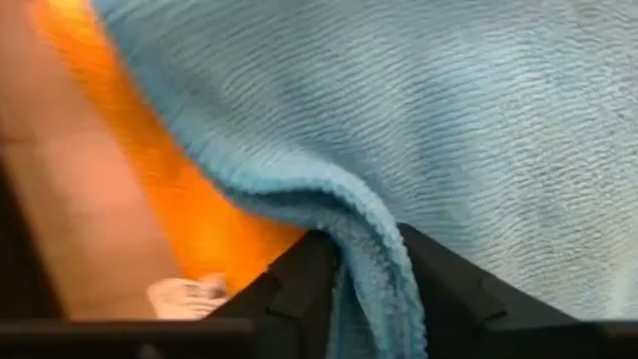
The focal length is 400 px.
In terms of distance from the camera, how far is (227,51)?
0.304 feet

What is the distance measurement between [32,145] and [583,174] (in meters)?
0.183

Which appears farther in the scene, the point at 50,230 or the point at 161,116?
the point at 50,230

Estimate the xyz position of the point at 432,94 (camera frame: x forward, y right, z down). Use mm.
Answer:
(108, 32, -24)

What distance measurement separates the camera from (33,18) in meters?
0.126

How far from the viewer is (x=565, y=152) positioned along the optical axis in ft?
0.389

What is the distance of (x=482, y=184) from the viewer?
0.373 ft

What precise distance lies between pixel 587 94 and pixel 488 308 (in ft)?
0.300

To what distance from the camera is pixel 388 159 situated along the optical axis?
10.7 cm

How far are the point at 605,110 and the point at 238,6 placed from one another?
11.3cm

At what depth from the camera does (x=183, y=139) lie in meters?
0.097

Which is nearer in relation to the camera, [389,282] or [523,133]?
[389,282]

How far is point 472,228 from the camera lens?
115 millimetres

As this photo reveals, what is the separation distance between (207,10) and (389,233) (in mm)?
64

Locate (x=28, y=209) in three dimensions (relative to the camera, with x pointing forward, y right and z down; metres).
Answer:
(0.144, -0.105, 0.011)

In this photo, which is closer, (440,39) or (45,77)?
(440,39)

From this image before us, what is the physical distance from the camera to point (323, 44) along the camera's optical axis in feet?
0.325
